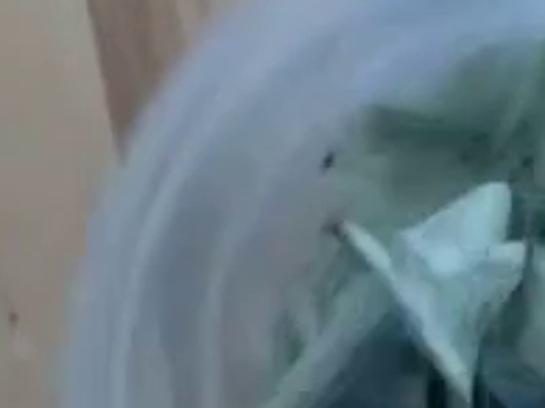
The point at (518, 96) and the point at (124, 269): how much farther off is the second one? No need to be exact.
by 3 centimetres

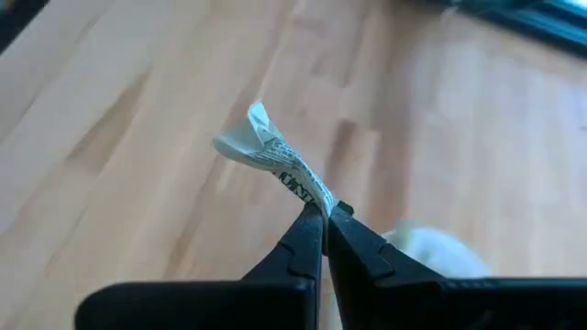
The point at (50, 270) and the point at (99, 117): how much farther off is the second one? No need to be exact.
by 4 centimetres

